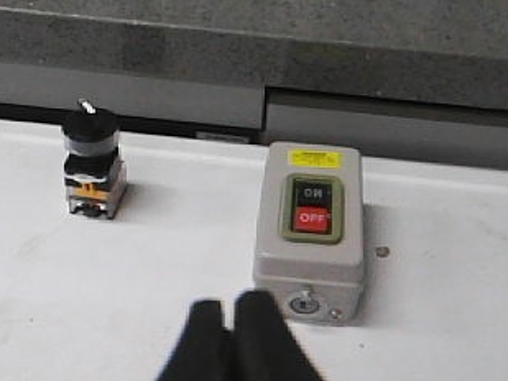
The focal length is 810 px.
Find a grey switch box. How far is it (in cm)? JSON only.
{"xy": [308, 261], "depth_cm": 42.7}
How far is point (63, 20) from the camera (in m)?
0.529
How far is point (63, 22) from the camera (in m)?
0.530
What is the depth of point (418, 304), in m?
0.469
